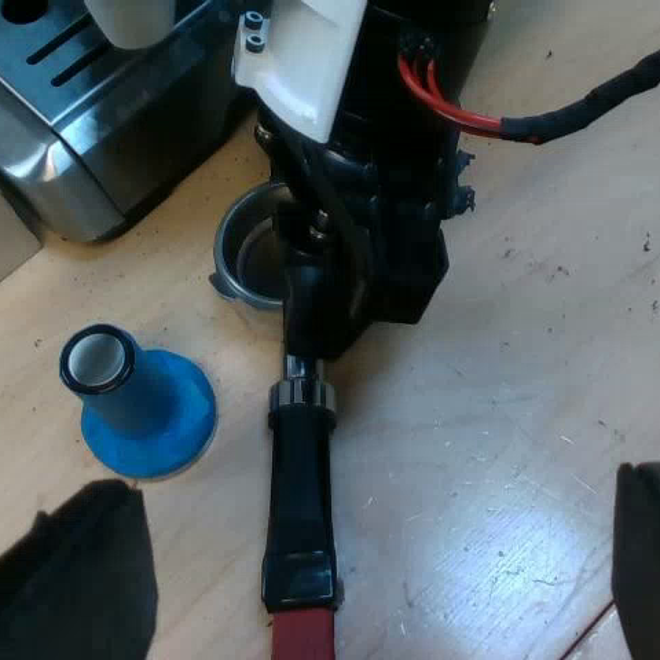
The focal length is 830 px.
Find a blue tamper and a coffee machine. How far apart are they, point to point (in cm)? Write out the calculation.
Blue tamper: at (139, 413), depth ≈ 28.8 cm
Coffee machine: at (84, 124), depth ≈ 31.6 cm
Gap in the image plane ≈ 11.0 cm
Depth gap = 31.6 − 28.8 = 2.8 cm
Straight-line distance = √(gap in the image plane² + depth gap²) = √(11.0² + 2.8²) = 11.4 cm
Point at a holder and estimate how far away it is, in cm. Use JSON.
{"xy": [301, 469], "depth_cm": 29.5}
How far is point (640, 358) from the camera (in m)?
0.334
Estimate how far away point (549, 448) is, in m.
0.322
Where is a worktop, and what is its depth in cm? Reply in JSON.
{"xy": [565, 413], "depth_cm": 32.6}
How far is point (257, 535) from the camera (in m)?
0.313
